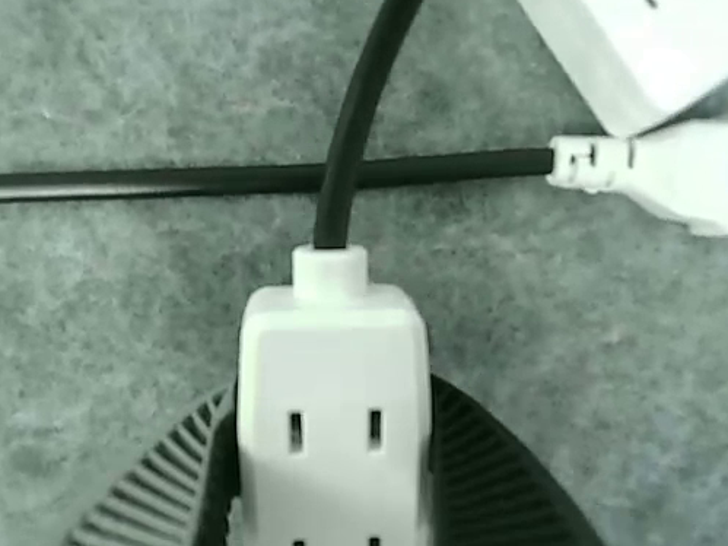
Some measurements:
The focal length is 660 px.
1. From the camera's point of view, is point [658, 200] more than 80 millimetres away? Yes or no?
Yes
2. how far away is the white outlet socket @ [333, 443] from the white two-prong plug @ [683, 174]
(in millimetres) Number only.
83
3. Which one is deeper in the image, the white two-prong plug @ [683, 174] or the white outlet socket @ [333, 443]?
white two-prong plug
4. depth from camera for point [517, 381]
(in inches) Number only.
5.4
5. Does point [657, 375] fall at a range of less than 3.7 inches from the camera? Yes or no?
No
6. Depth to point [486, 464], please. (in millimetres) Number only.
98
